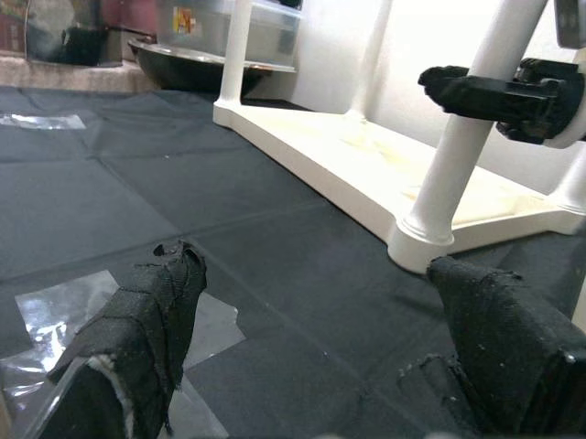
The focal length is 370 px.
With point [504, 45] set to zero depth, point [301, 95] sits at 23.0 inches.
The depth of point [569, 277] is 13.7 inches.
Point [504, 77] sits 10.0 inches from the camera.
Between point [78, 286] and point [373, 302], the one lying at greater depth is point [373, 302].
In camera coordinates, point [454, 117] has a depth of 10.8 inches.
